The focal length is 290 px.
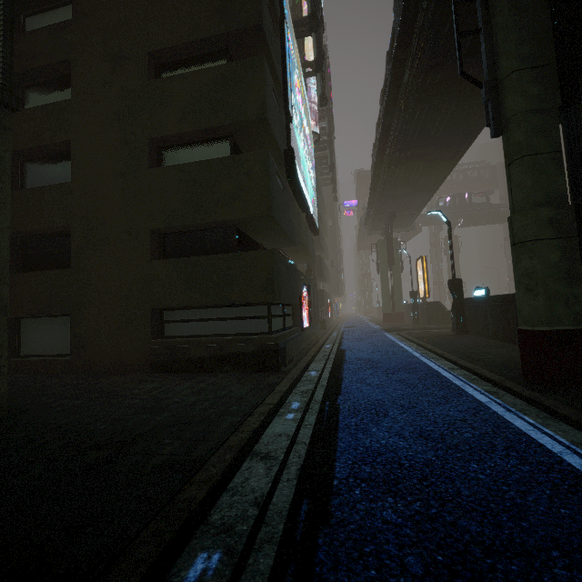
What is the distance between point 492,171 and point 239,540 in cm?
8571

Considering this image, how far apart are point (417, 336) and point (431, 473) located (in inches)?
556

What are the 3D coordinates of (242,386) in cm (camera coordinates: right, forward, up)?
(-112, 671, -221)

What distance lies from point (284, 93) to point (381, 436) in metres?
11.4

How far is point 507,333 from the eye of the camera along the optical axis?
11.6 meters

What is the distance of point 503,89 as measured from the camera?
6.29 meters

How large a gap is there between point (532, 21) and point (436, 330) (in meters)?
16.3

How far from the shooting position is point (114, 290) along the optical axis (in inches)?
369

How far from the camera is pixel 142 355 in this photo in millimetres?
9039

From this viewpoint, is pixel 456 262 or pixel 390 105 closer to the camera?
pixel 390 105

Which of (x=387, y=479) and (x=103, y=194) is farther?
(x=103, y=194)

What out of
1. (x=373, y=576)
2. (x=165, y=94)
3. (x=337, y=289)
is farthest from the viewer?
(x=337, y=289)

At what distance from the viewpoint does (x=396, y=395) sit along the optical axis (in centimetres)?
566

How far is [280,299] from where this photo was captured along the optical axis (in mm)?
8953

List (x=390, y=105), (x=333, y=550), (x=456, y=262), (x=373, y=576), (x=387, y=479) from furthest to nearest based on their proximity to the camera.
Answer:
(x=456, y=262)
(x=390, y=105)
(x=387, y=479)
(x=333, y=550)
(x=373, y=576)

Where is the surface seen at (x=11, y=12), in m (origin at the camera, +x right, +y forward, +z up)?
(-5.78, 6.02, 5.76)

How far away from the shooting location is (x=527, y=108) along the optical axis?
236 inches

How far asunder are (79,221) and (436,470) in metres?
11.7

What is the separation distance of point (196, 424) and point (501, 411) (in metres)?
4.76

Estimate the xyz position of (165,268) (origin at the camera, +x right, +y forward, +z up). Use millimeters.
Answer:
(-3891, 9055, 693)

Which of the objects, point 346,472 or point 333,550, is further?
point 346,472

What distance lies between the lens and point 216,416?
4.81 m

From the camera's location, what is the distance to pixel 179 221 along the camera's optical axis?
9062mm
